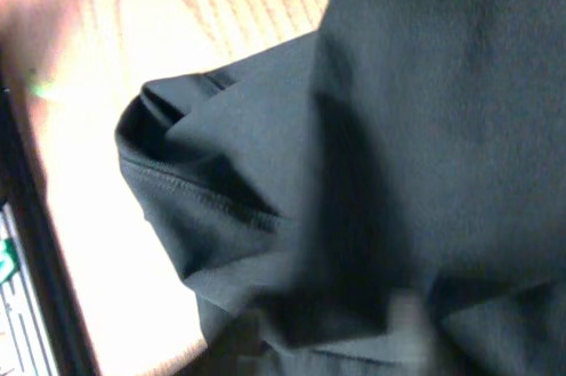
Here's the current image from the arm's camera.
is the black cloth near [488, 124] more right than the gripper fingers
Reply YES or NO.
YES

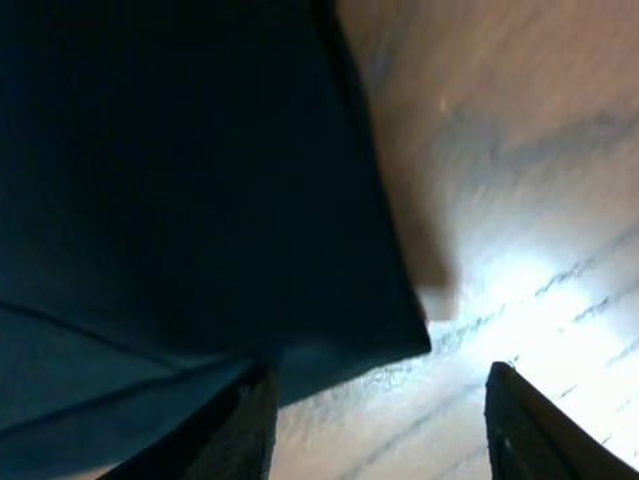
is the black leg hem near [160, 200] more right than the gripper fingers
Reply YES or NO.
NO

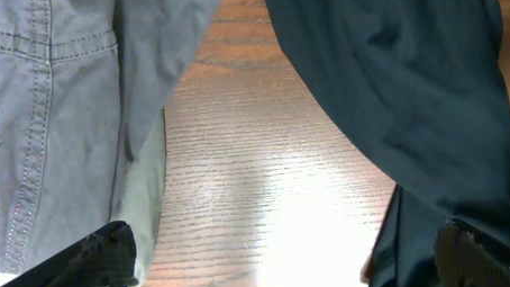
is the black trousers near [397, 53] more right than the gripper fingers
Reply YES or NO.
YES

